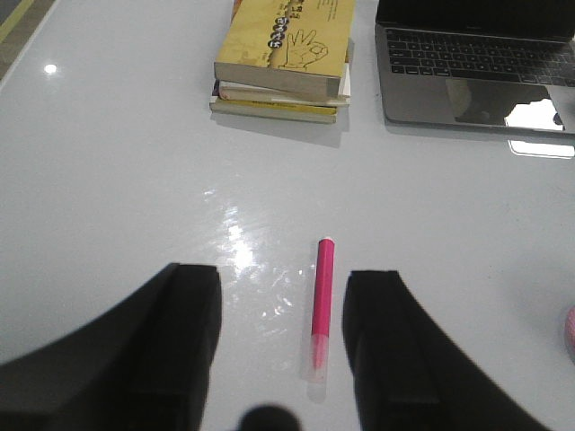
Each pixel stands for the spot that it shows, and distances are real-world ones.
Straight-line distance, the spot at [125, 363] to the spot at [299, 85]: 46 cm.
The nearer to the camera, of the spot at [125, 363] and the spot at [380, 253], is the spot at [125, 363].
The range from the camera to the spot at [299, 85] is 50 cm.
Of the spot at [233, 29] and the spot at [75, 289], the more distant from the viewpoint is the spot at [233, 29].
